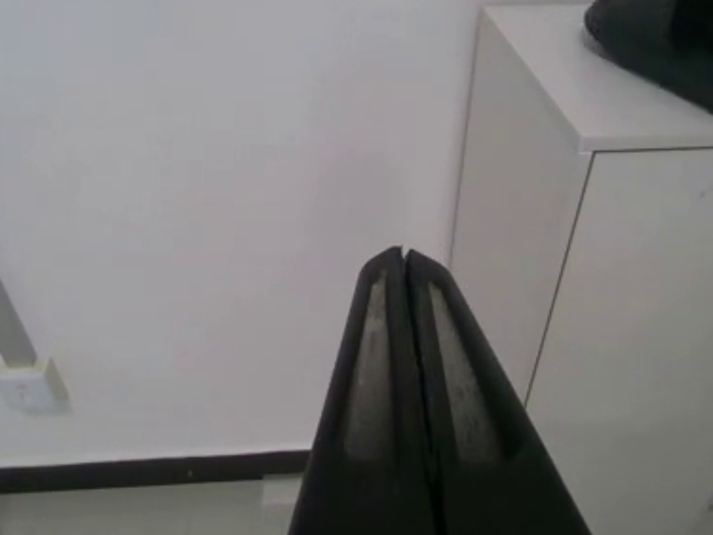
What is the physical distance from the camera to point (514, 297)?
589 mm

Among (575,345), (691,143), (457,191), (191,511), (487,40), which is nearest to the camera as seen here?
(691,143)

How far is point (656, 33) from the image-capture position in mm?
488

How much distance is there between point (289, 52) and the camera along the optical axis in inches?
27.26

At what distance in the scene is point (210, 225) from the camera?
81.7cm

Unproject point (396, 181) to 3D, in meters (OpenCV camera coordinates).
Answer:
(0.050, -0.107, 0.795)

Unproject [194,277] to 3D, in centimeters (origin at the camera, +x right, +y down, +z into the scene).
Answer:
(-22.3, 1.4, 86.4)

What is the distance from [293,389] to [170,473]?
308 millimetres

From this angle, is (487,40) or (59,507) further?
(59,507)

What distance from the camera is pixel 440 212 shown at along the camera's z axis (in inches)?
32.60

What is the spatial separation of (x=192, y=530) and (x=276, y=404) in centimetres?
28.3

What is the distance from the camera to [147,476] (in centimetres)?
111.8

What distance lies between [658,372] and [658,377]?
1.0 centimetres

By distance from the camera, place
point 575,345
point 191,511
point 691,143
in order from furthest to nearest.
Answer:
1. point 191,511
2. point 575,345
3. point 691,143

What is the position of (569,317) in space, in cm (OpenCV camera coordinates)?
(17.3, 4.1, 50.8)

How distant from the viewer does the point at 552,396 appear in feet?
1.879

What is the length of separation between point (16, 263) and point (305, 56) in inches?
18.71

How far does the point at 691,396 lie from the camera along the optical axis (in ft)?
1.999

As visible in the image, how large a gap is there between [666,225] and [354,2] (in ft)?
1.295

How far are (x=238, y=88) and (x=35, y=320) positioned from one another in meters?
0.466

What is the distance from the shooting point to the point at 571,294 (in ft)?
1.616

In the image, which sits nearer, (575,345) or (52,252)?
(575,345)
